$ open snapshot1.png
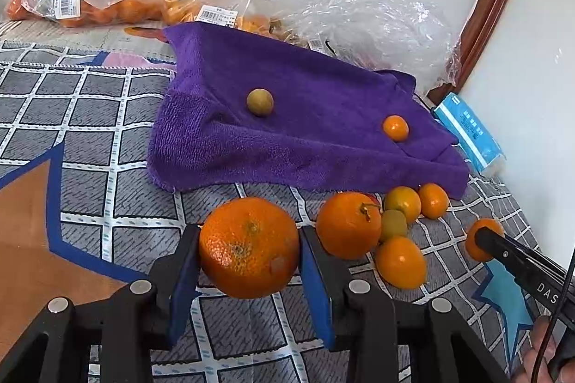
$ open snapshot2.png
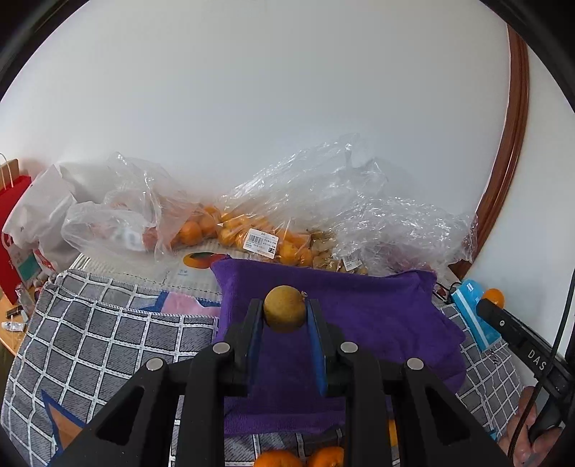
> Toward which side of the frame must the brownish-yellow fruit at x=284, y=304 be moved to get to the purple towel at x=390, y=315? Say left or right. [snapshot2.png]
right
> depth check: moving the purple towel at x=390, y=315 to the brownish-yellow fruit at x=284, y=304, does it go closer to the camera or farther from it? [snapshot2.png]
closer
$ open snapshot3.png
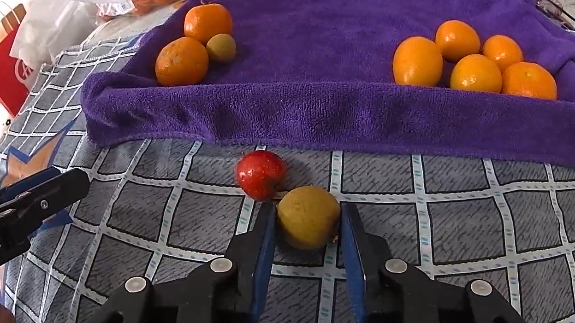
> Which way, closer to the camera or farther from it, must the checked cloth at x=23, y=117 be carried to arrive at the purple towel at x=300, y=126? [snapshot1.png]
farther
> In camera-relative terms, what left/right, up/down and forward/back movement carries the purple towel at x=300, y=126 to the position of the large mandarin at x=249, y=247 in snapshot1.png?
left 4.8 centimeters; down 6.1 centimeters; back 16.8 centimeters
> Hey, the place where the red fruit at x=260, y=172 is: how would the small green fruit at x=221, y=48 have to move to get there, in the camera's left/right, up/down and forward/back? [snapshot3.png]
right 4.5 centimeters; down 8.4 centimeters; back 7.5 centimeters
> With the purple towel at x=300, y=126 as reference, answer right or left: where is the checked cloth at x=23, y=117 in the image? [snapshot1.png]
left
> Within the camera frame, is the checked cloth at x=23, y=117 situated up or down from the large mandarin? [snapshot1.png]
up
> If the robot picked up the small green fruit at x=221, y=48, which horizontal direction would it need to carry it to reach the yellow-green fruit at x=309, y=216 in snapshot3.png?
right
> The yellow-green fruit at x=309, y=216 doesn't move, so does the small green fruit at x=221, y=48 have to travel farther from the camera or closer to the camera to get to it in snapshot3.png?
closer
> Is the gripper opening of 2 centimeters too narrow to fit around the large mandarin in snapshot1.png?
yes
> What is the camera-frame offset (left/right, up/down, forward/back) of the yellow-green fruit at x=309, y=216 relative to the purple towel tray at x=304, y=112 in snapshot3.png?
right 0.2 centimeters; down 4.3 centimeters; back 2.8 centimeters
